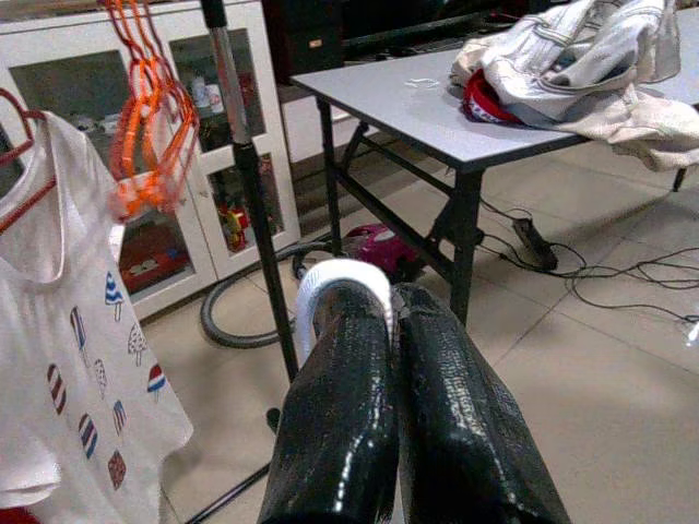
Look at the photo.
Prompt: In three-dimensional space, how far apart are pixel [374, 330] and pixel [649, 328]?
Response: 131.3 cm

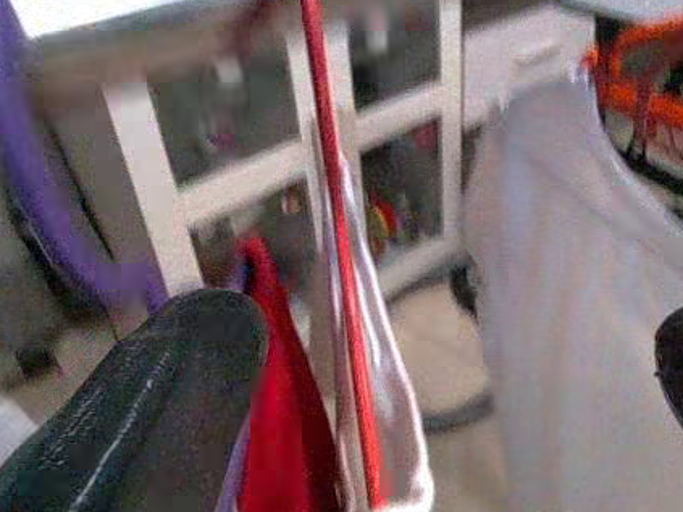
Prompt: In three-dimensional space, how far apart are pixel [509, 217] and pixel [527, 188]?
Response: 2.3 cm

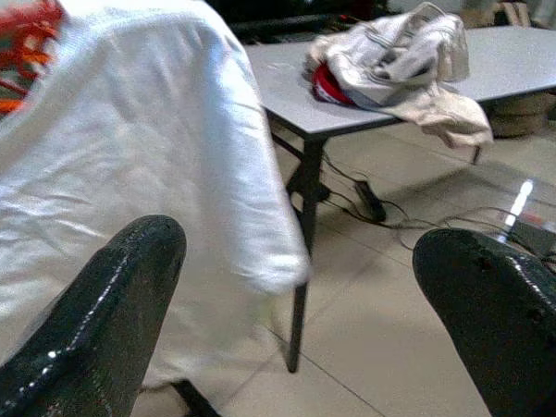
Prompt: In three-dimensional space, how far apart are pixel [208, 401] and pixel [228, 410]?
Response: 5.1 cm

